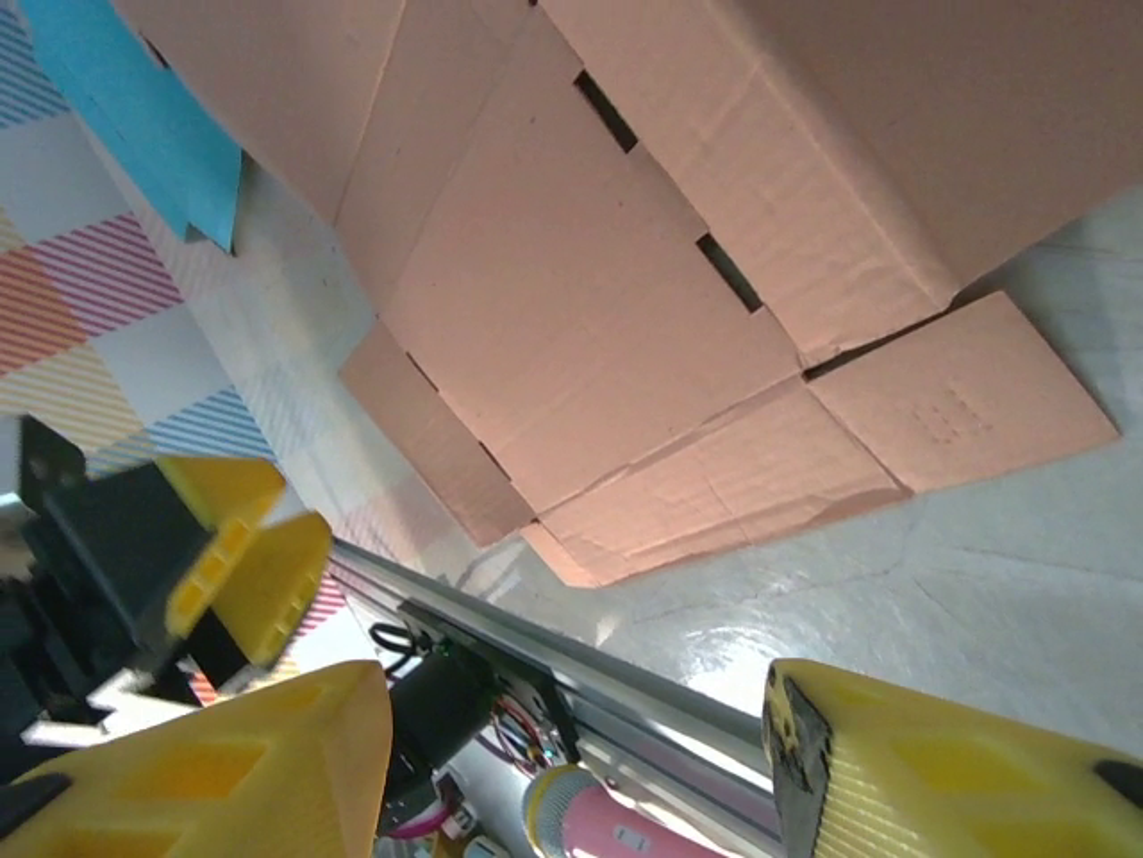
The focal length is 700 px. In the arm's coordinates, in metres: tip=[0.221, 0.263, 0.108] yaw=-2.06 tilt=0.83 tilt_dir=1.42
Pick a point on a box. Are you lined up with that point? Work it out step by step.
Box: at (665, 251)
Spot straight below the gripper: (915, 380)
Offset right in the image ≈ -0.066 m
Offset up in the image ≈ 0.007 m
Image right, in the arm's axes = (cos(yaw), sin(yaw)) = (cos(-2.06), sin(-2.06)) = (-0.470, -0.883)
Image up, in the arm's axes = (-sin(yaw), cos(yaw)) = (0.883, -0.470)
Move = offset right · image right + offset up · image up = -0.066 · (-0.470, -0.883) + 0.007 · (0.883, -0.470) = (0.037, 0.055) m
Target = tip + move = (0.221, 0.263) + (0.037, 0.055) = (0.258, 0.318) m
Distance to move = √(0.037² + 0.055²) = 0.066 m
Lined up (within 0.02 m)? 0.066 ≥ 0.02, so no
